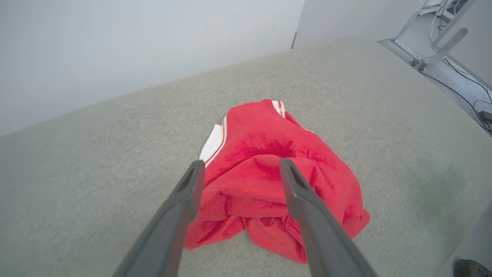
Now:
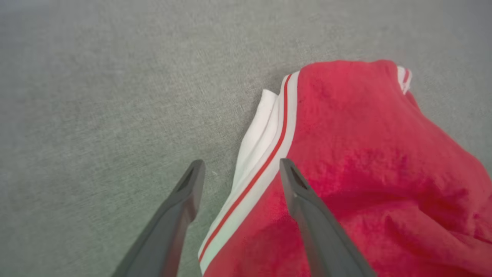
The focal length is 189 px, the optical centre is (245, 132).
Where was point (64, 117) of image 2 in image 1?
[113, 147]
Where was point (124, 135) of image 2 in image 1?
[141, 152]
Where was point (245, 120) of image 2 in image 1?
[205, 140]
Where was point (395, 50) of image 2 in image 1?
[299, 97]
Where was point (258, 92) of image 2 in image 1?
[213, 126]
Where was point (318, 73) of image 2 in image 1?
[236, 110]
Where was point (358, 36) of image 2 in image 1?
[274, 94]
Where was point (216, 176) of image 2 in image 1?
[188, 168]
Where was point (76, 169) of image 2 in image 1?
[115, 169]
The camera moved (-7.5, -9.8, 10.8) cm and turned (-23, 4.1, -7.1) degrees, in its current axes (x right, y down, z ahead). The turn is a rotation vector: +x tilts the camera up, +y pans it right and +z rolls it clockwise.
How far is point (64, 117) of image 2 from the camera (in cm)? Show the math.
Same point in image 1: (113, 147)
Lens distortion: too large to triangulate
Estimated depth ~ 13.5 cm
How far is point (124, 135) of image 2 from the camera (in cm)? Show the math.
Same point in image 1: (141, 152)
Lens distortion: small
Corrected for the turn = (141, 152) rotated by (23, -4.1, 7.1) degrees = (119, 58)
Parallax in y = 58 - 135 = -77 px
Pixels from centre = 58 - 132 = -74 px
Depth = (focal length * move down - pixels from centre * move ahead) / parallax = (189 * (-9.8) - (-74) * 10.8) / (-77) = (-1852.2 - (-799.2)) / (-77) = -1053 / (-77) = 13.7 cm
